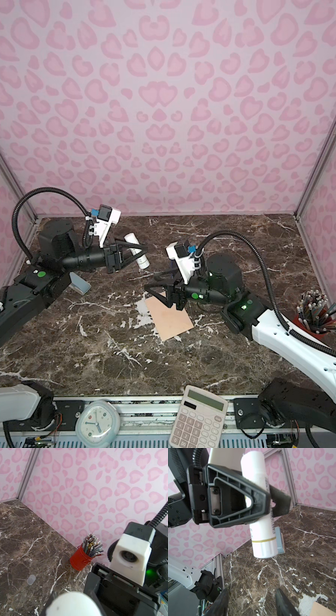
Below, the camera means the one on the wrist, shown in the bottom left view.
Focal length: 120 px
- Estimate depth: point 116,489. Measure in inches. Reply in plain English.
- In this image, the depth of point 116,489 is roughly 26.1 inches.
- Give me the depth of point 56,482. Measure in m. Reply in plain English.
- The camera is separated from point 56,482 by 0.707 meters.
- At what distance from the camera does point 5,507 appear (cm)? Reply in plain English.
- The depth of point 5,507 is 61.0 centimeters.
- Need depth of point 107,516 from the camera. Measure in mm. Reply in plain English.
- In camera coordinates, point 107,516 has a depth of 724 millimeters.
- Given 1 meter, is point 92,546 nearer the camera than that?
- Yes
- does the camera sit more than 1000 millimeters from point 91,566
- No
